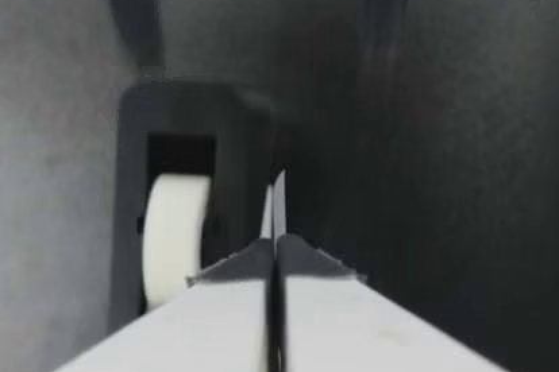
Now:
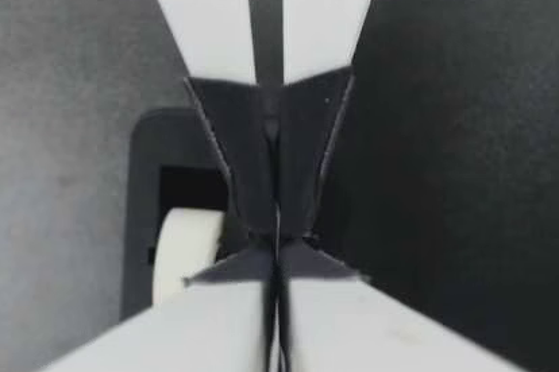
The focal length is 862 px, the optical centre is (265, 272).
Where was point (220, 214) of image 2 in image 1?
[207, 181]
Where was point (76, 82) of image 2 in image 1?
[65, 64]
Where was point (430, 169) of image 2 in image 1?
[416, 139]
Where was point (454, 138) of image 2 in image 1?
[440, 108]
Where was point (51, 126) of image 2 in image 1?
[41, 106]
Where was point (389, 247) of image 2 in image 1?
[378, 216]
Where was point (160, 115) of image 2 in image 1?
[147, 84]
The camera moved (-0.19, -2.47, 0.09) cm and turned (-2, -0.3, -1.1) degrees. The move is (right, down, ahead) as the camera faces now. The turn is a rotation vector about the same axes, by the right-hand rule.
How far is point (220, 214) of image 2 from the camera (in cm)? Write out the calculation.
Same point in image 1: (207, 181)
Lens distortion: small
Without the rotation = (207, 181) rotated by (2, 0.3, 1.1) degrees = (213, 149)
Disparity in y = 149 − 214 = -65 px
Pixels from centre = 149 − 272 = -123 px
Depth = (focal length × move down − pixels from centre × move ahead) / disparity = (862 × (-2.47) − (-123) × 0.09) / (-65) = (-2129.14 − (-11.07)) / (-65) = -2118.07 / (-65) = 32.6 cm
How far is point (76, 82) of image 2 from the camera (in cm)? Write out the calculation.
Same point in image 1: (65, 64)
Lens distortion: small
Without the rotation = (65, 64) rotated by (2, 0.3, 1.1) degrees = (72, 28)
Disparity in y = 28 − 82 = -54 px
Pixels from centre = 28 − 272 = -244 px
Depth = (focal length × move down − pixels from centre × move ahead) / disparity = (862 × (-2.47) − (-244) × 0.09) / (-54) = (-2129.14 − (-21.96)) / (-54) = -2107.18 / (-54) = 39.0 cm
